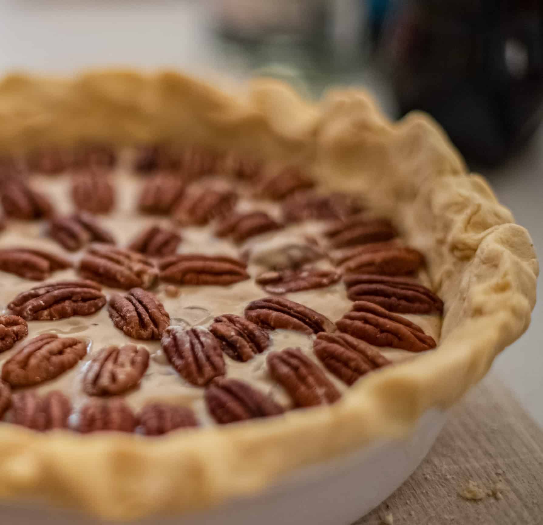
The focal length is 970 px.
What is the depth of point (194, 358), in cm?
30.4
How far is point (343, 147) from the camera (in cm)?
41.6
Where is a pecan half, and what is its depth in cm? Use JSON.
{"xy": [384, 328], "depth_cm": 31.5}
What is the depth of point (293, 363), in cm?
29.6
